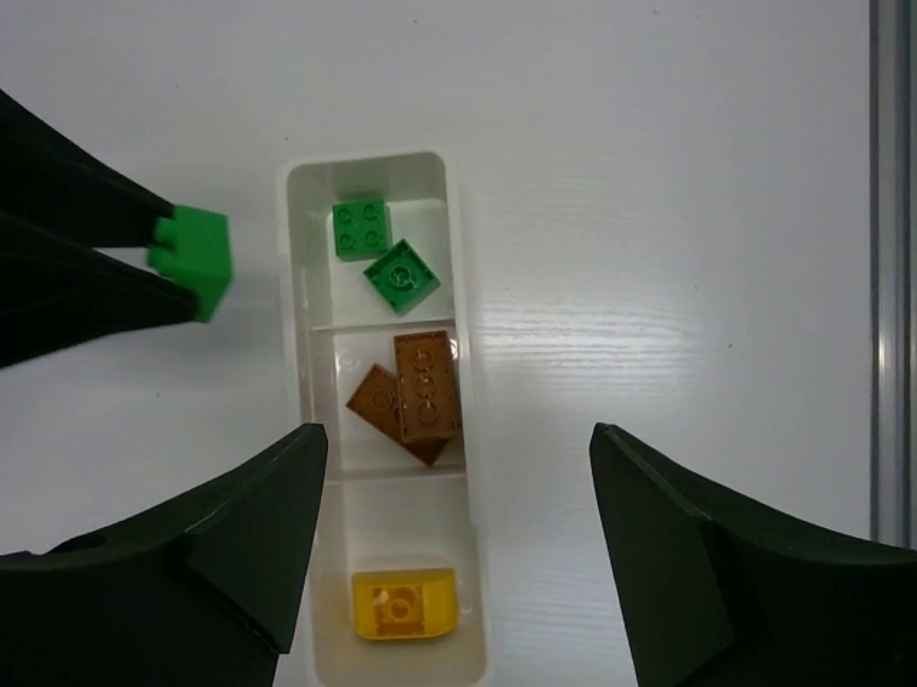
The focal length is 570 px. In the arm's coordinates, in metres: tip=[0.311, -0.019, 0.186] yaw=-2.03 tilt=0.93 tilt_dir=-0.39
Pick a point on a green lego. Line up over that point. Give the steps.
Green lego: pixel (189, 251)
Spot straight below the gripper: (490, 408)
Offset right in the image: about -0.100 m
Offset up in the image: about 0.061 m
Image right, in the arm's axes = (cos(yaw), sin(yaw)) = (cos(-2.03), sin(-2.03)) = (-0.443, -0.896)
Image up, in the arm's axes = (-sin(yaw), cos(yaw)) = (0.896, -0.443)
Move = offset right * image right + offset up * image up = -0.100 * (-0.443, -0.896) + 0.061 * (0.896, -0.443) = (0.099, 0.063) m
Target = tip + move = (0.311, -0.019) + (0.099, 0.063) = (0.410, 0.044) m
Length of the move = sqrt(0.099^2 + 0.063^2) = 0.117 m
Lined up to begin with (within 0.02 m)? 0.117 >= 0.02, so no
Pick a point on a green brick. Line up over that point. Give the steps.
Green brick: pixel (361, 222)
Spot straight below the gripper: (490, 408)
Offset right in the image: about -0.075 m
Offset up in the image: about 0.110 m
Image right, in the arm's axes = (cos(yaw), sin(yaw)) = (cos(-2.03), sin(-2.03)) = (-0.443, -0.896)
Image up, in the arm's axes = (-sin(yaw), cos(yaw)) = (0.896, -0.443)
Move = offset right * image right + offset up * image up = -0.075 * (-0.443, -0.896) + 0.110 * (0.896, -0.443) = (0.132, 0.018) m
Target = tip + move = (0.311, -0.019) + (0.132, 0.018) = (0.443, -0.001) m
Length of the move = sqrt(0.132^2 + 0.018^2) = 0.133 m
Lined up to begin with (within 0.02 m)? 0.133 >= 0.02, so no
